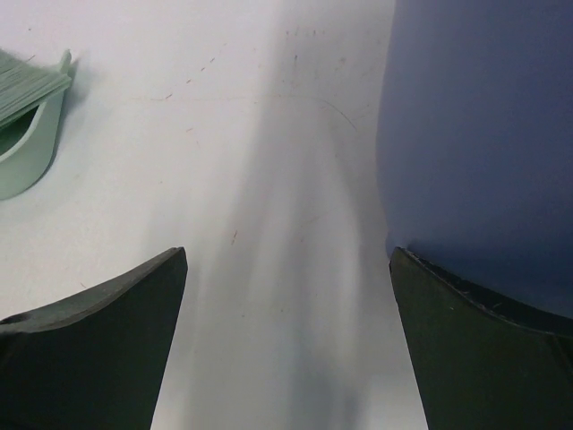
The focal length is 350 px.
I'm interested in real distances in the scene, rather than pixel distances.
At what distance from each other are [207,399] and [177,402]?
1.5 centimetres

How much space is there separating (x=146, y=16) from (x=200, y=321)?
0.895 ft

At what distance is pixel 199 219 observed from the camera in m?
0.215

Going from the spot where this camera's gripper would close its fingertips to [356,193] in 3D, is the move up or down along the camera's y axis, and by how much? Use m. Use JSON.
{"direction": "up", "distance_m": 0.029}

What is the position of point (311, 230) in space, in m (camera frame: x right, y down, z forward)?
(0.012, 0.010, 0.208)

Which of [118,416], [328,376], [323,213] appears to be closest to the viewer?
[118,416]

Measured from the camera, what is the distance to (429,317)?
10.8 cm

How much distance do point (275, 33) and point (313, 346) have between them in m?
0.240

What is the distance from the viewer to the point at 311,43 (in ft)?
0.913

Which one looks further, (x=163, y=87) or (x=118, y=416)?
(x=163, y=87)

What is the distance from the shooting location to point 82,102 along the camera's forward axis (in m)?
0.267

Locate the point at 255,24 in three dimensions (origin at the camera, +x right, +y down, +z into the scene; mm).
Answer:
(-29, -157, 293)

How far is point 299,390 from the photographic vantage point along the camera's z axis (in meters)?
0.170

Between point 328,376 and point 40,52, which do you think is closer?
point 328,376

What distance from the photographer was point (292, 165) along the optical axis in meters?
0.229

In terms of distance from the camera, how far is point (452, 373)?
0.305 feet

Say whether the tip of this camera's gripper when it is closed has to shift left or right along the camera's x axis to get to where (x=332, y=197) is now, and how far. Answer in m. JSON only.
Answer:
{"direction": "right", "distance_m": 0.027}

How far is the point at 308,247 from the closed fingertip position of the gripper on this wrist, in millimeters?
55

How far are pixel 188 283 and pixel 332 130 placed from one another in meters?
0.135

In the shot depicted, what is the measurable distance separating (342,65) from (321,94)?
32mm

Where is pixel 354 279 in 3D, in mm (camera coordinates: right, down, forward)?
(35, 36, 193)

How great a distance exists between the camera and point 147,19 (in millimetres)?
308

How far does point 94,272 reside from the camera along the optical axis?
0.204 meters

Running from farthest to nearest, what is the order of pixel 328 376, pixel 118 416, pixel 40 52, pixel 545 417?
1. pixel 40 52
2. pixel 328 376
3. pixel 118 416
4. pixel 545 417

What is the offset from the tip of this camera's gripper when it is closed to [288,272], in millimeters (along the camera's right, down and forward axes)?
(0, 16, 48)

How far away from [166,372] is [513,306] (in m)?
0.161
